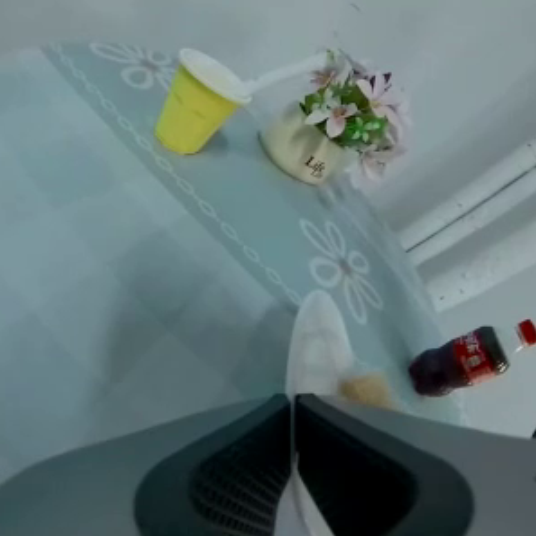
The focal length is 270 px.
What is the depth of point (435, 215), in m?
0.644
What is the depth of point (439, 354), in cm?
29.6
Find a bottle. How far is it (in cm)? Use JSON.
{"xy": [479, 354], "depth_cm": 25.7}
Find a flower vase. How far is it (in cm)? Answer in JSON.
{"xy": [298, 147], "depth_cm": 34.7}
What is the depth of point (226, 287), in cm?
19.4
